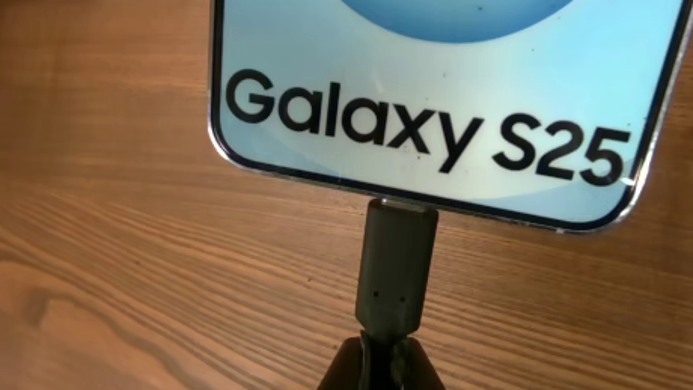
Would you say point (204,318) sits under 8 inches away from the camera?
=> no
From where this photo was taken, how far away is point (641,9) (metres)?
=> 0.060 metres
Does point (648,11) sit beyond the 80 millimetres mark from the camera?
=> no
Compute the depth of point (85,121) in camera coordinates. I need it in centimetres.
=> 55.7 centimetres
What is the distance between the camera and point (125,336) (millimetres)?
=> 481 millimetres
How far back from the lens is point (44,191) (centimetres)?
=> 58.2 centimetres
